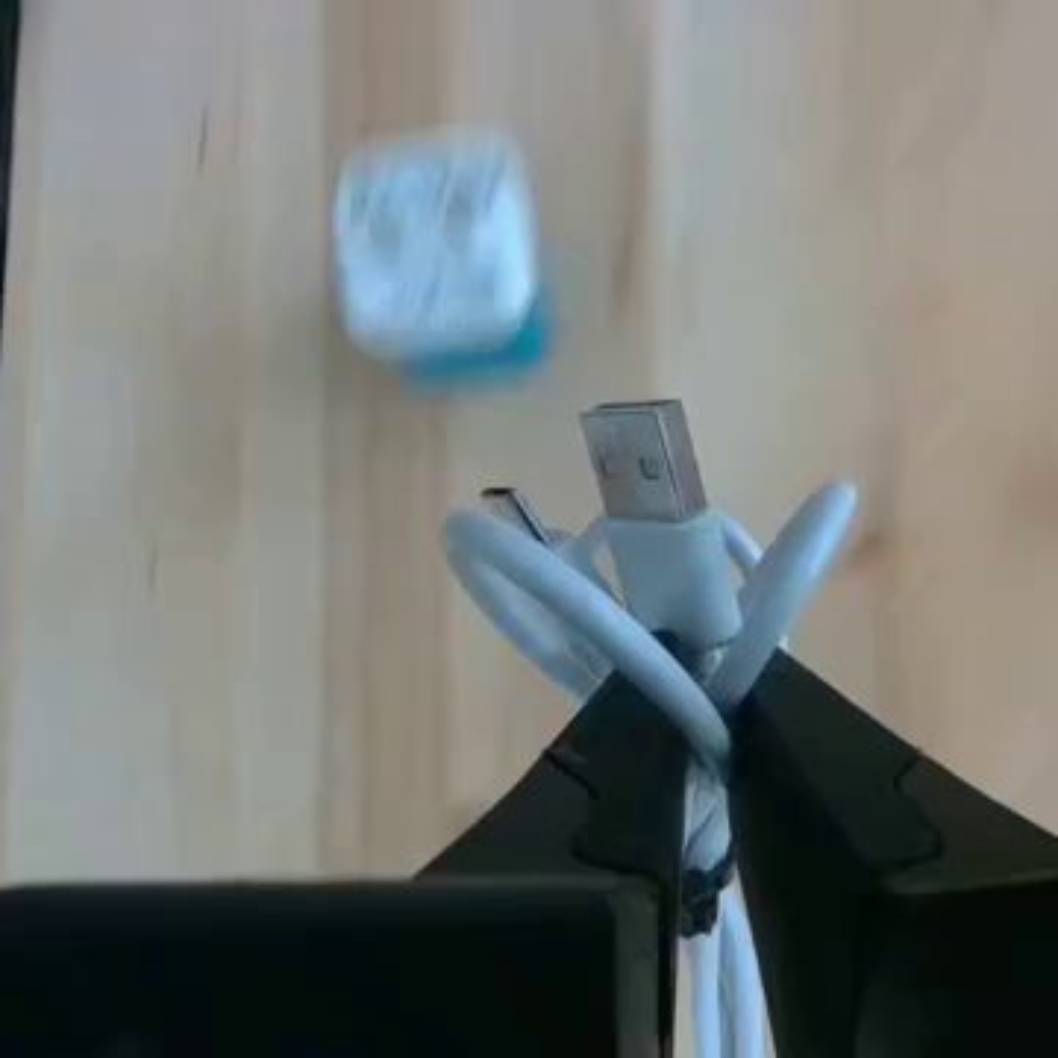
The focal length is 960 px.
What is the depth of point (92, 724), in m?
0.200
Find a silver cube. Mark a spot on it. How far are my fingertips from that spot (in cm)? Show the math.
Where the fingertips would meet: at (722, 686), depth ≈ 10.9 cm
Silver cube: at (439, 248), depth ≈ 16.8 cm
Ahead = object depth − fingertip depth = 16.8 − 10.9 = 5.9 cm
Right of the fingertips ≈ -4.4 cm
Down from the fingertips ≈ -6.7 cm
Total distance = √(ahead² + right² + down²) = √(5.9² + (-4.4)² + (-6.7)²) = 10.0 cm
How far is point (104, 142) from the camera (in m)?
0.213
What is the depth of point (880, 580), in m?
0.198
